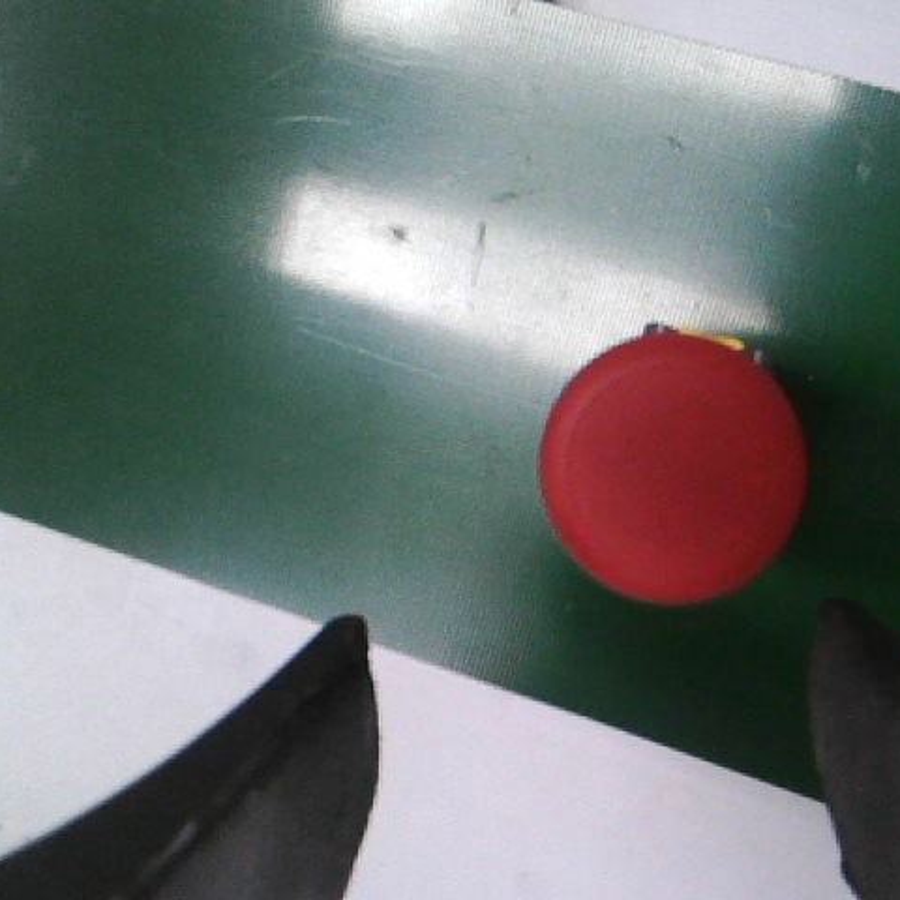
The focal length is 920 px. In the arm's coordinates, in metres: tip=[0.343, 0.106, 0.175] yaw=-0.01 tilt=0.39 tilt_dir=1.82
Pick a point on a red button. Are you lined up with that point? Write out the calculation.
Red button: pixel (674, 464)
Where the gripper would land: (649, 577)
Gap right in the image ≈ 0.009 m
Gap up in the image ≈ 0.027 m
Image right, in the arm's axes = (cos(yaw), sin(yaw)) = (cos(-0.01), sin(-0.01)) = (1.000, -0.010)
Image up, in the arm's axes = (-sin(yaw), cos(yaw)) = (0.010, 1.000)
Move = gap right · image right + gap up · image up = 0.009 · (1.000, -0.010) + 0.027 · (0.010, 1.000) = (0.009, 0.027) m
Target = tip + move = (0.343, 0.106) + (0.009, 0.027) = (0.352, 0.133) m
Length of the move = √(0.009² + 0.027²) = 0.028 m
Lined up (within 0.02 m)? 0.028 ≥ 0.02, so no
